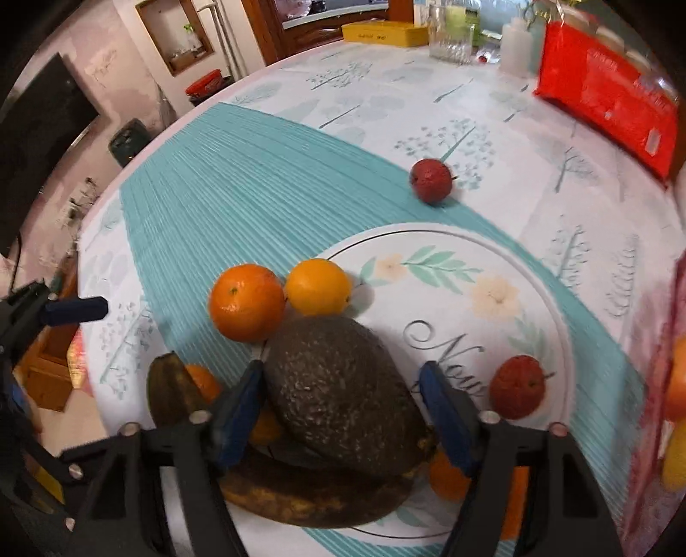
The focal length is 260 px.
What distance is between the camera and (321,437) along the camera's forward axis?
0.08 m

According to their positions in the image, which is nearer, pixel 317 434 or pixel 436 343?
pixel 317 434

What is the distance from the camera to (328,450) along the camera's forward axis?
8.1cm

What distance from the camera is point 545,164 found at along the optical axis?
176 millimetres

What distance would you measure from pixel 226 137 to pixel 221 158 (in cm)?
4.9

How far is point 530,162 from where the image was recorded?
17.8 centimetres

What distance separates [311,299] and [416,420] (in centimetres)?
7.6

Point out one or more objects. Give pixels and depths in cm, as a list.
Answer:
- brown overripe banana (308, 497): 9.1 cm
- cloth (314, 178): 19.8 cm
- dark avocado (343, 393): 8.5 cm
- white flowered plate (493, 265): 14.8 cm

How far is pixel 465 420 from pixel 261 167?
245 mm

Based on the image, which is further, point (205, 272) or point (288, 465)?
point (205, 272)

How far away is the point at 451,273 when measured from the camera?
0.495ft

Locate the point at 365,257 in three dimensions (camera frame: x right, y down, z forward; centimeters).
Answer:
(1.3, -2.3, 16.3)

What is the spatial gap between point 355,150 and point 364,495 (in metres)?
0.24

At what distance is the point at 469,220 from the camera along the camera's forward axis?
163 mm

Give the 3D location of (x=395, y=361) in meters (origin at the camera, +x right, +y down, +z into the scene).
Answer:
(0.028, 0.036, 0.137)

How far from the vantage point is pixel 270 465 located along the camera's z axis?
102 mm

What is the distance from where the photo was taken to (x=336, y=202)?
7.26 inches

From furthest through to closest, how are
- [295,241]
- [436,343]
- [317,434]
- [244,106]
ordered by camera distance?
[244,106], [295,241], [436,343], [317,434]
